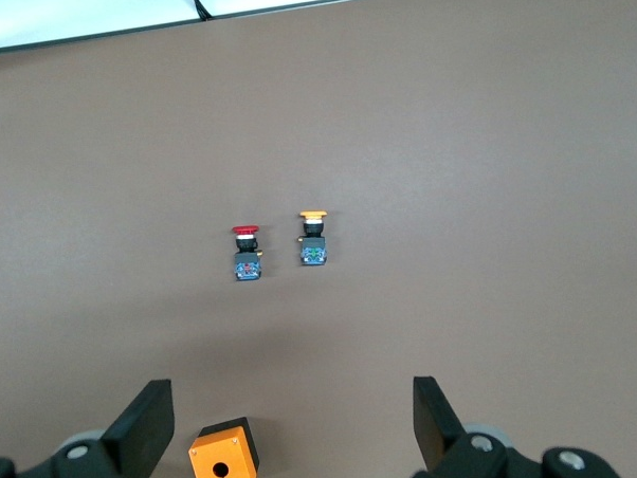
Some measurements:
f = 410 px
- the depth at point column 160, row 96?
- 60.8 cm
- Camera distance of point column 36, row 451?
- 62.5 cm
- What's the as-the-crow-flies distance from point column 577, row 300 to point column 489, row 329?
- 13.7 cm
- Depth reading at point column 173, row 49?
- 60.5 cm
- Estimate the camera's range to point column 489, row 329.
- 60.8 cm
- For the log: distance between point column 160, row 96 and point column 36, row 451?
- 57.2 cm
